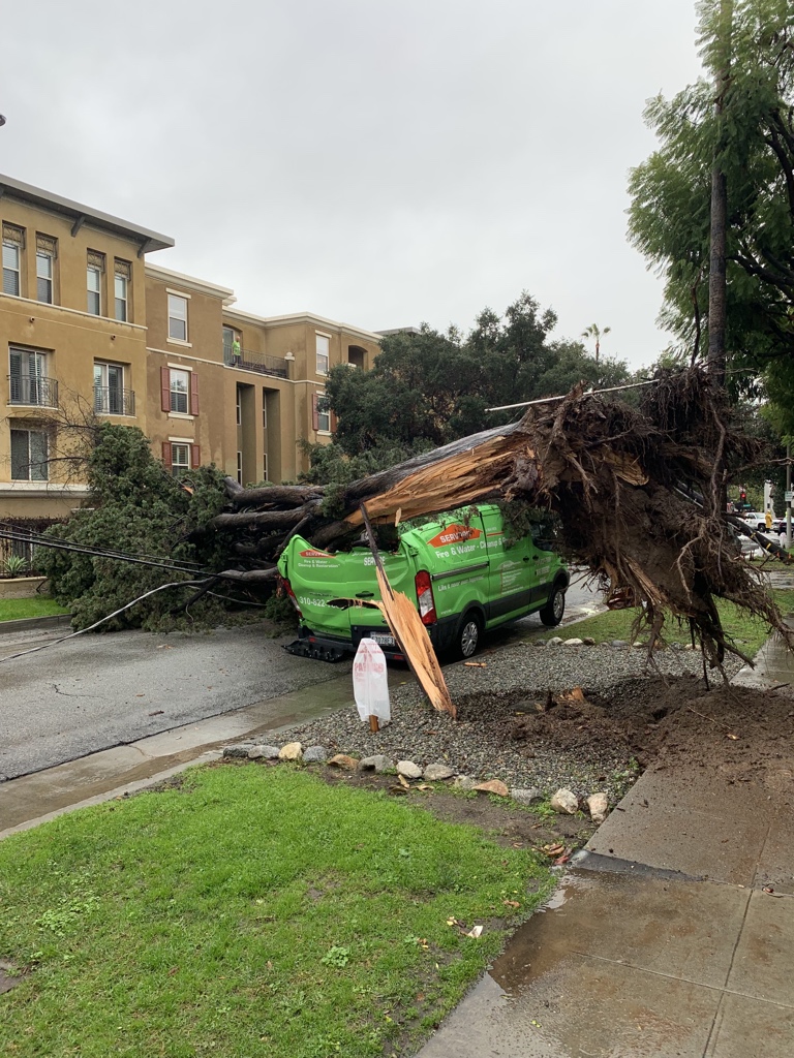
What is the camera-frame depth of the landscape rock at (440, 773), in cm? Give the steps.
Edge pixels: (423, 772), (454, 772)
Real span across the view: about 21.8 cm
Span in pixels = 454 - 423 = 31 px
Focal length: about 770 px
Depth = focal length * real span / span in pixels = 770 * 21.8 / 31 = 541.5 cm
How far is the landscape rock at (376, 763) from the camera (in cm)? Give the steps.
Edge pixels: (357, 764), (392, 764)
Real span across the view: about 25.0 cm
Span in pixels = 392 - 357 = 35 px
Depth = focal length * real span / span in pixels = 770 * 25.0 / 35 = 550.0 cm
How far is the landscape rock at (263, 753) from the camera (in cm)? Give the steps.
Edge pixels: (247, 752), (279, 752)
Real span across the view: about 25.5 cm
Span in pixels = 279 - 247 = 32 px
Depth = focal length * real span / span in pixels = 770 * 25.5 / 32 = 613.6 cm
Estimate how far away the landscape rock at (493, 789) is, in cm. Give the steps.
Edge pixels: (473, 786), (509, 794)
Real span across the view: about 24.2 cm
Span in pixels = sqrt((509 - 473)^2 + (794 - 786)^2) = 37 px
Depth = focal length * real span / span in pixels = 770 * 24.2 / 37 = 503.6 cm
